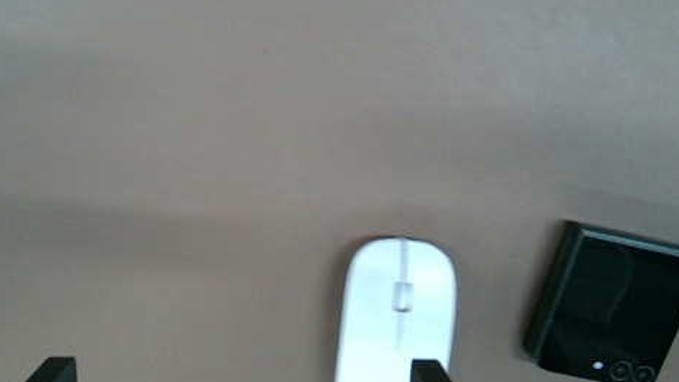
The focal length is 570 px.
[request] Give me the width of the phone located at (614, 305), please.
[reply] 7.7 centimeters
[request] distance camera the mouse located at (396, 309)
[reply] 28.8 centimeters
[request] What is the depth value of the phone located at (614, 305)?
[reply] 30.0 centimeters
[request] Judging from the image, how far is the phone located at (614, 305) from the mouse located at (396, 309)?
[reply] 12.0 centimeters
